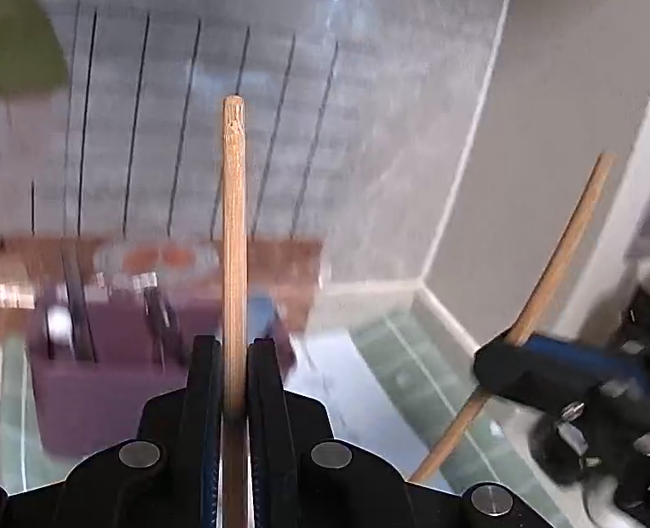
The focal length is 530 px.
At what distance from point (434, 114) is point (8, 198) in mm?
406

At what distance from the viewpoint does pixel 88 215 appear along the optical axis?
0.411 m

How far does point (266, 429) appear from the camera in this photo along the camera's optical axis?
0.092 meters

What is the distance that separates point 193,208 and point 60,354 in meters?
0.176

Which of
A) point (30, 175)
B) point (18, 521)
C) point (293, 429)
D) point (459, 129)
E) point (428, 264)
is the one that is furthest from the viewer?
point (428, 264)

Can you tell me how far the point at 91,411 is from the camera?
0.332 metres

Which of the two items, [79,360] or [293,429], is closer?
[293,429]

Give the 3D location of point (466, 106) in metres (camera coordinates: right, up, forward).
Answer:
(0.152, 0.159, 0.518)

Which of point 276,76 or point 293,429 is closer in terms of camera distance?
point 293,429

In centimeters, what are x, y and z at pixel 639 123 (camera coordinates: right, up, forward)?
(26.1, 10.3, 36.1)

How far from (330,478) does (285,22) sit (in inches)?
15.29

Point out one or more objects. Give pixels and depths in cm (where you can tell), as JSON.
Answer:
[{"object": "wooden chopstick", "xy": [232, 232]}, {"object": "purple utensil holder", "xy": [92, 393], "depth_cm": 32.2}]

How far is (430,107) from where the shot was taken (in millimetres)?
499

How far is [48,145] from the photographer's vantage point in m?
0.363

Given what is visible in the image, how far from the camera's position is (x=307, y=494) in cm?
8.1

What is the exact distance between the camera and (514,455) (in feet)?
1.529

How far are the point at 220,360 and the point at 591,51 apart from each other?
1.412 feet

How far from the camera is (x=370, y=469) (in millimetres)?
81
